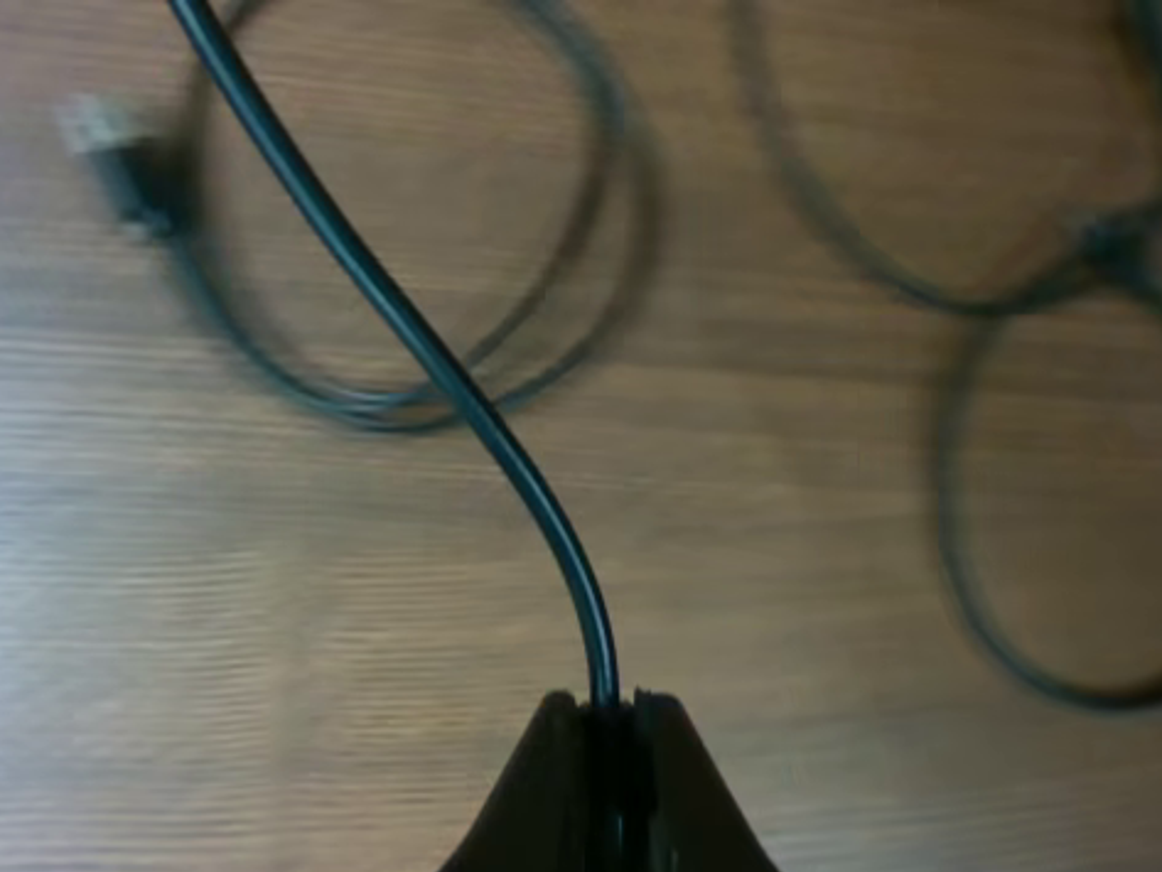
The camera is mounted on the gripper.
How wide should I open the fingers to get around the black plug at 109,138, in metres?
0.016 m
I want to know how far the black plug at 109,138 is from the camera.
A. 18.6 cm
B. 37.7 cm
A. 18.6 cm
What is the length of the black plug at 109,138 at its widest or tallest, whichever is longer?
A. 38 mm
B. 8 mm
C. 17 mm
A. 38 mm
